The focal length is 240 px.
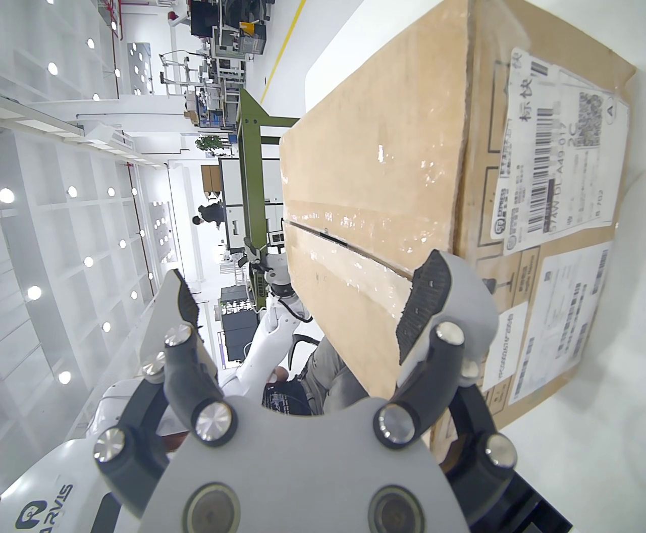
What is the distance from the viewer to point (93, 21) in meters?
4.237

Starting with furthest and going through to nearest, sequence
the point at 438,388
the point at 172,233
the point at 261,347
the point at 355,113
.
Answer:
the point at 172,233
the point at 261,347
the point at 355,113
the point at 438,388

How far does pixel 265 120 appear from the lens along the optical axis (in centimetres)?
69.8

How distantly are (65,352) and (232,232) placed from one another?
4380mm

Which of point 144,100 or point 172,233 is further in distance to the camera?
point 172,233

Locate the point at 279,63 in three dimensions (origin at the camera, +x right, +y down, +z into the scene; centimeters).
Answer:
(-37.2, -217.3, 262.6)

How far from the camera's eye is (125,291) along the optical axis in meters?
5.282

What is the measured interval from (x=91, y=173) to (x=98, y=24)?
3117mm

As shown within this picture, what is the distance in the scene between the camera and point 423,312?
82 mm

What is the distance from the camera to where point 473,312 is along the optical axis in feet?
0.243

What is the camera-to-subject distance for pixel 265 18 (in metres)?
2.797

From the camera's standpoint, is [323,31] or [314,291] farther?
[323,31]

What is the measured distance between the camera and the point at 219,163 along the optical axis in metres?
1.686

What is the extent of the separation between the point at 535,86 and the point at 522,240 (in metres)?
0.064

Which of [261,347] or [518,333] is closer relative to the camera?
[518,333]

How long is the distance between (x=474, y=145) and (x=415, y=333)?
7.2cm

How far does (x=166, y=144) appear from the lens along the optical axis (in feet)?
18.333

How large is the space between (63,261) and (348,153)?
579.2 cm

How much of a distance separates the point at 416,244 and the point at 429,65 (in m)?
0.075

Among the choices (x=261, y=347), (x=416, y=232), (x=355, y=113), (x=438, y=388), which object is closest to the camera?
(x=438, y=388)

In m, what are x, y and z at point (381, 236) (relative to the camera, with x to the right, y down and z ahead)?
(0.041, -0.011, 0.143)

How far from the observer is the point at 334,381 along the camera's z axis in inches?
32.79

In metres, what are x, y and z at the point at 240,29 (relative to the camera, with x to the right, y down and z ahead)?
(-0.925, -2.933, 2.935)
